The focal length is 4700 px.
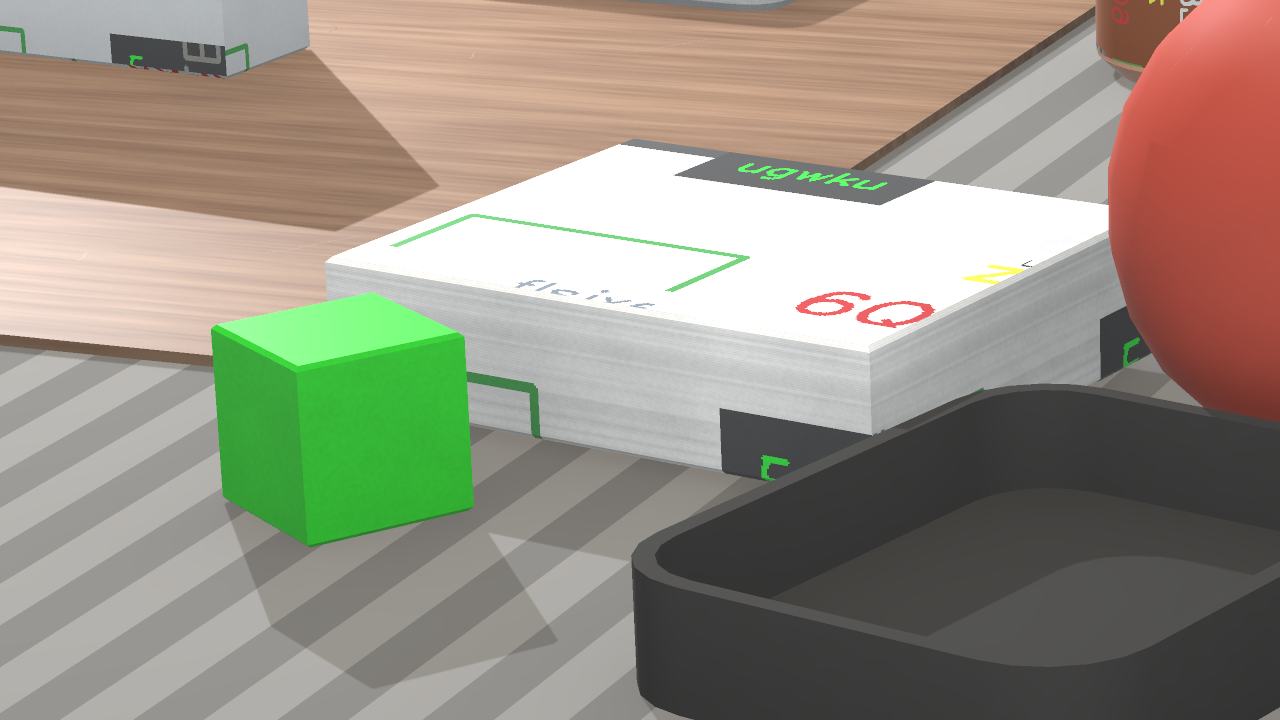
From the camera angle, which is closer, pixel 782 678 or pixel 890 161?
pixel 782 678

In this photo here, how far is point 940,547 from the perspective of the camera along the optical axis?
68.0cm

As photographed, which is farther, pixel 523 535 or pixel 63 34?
pixel 63 34

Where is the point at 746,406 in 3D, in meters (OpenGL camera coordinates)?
(0.016, -0.007, -0.712)

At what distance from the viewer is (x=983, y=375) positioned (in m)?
0.724

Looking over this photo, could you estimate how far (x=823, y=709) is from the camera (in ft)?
2.009

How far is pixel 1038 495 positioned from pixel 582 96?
26.9 centimetres

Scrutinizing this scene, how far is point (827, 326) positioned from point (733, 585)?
65mm

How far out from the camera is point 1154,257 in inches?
27.37

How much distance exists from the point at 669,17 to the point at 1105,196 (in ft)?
0.560

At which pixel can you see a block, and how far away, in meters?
(343, 418), 0.697 meters

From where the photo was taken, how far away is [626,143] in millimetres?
815

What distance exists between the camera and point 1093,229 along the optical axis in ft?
2.465

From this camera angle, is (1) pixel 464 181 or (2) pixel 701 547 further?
(1) pixel 464 181

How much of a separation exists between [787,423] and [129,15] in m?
0.316

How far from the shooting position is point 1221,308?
686mm

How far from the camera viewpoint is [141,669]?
2.148 ft

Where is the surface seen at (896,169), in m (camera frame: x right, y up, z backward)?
(0.049, 0.036, -0.893)
